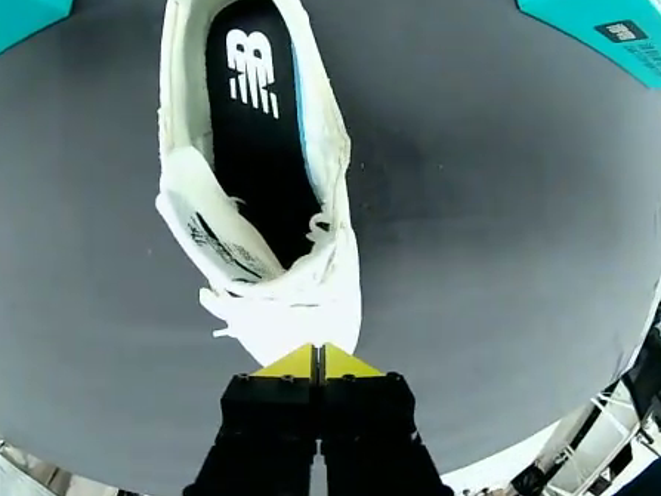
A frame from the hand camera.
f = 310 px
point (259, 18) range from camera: 14.1 cm
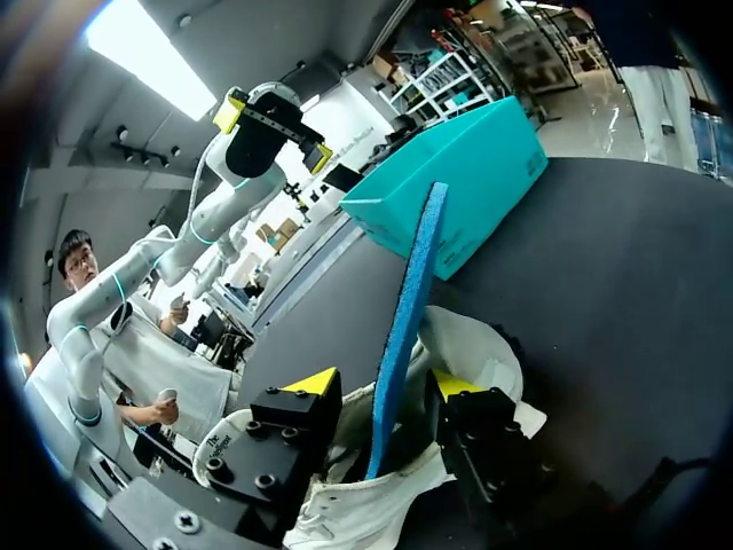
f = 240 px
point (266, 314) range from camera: 115.2 cm
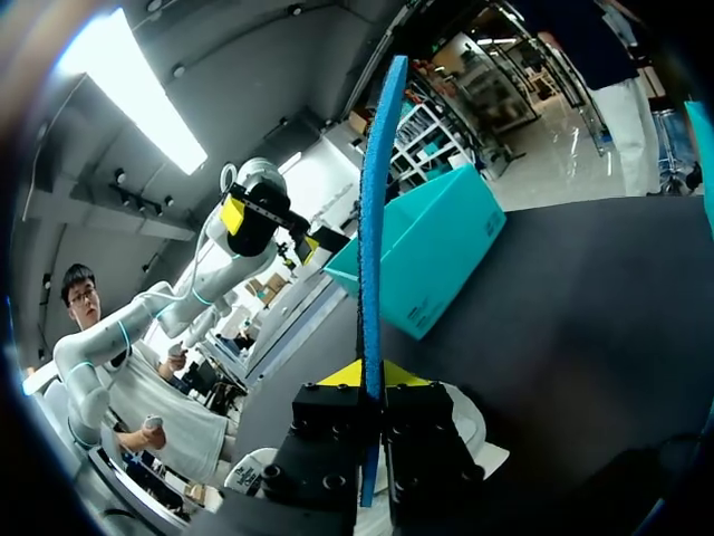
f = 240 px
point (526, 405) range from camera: 16.3 cm
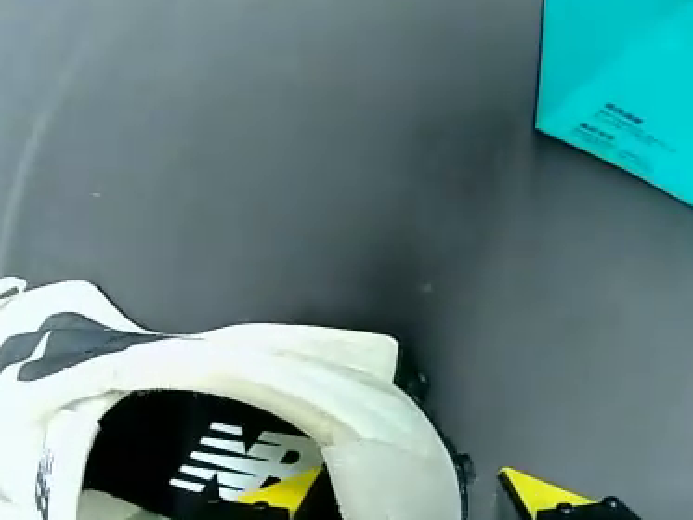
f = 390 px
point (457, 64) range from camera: 18.6 cm
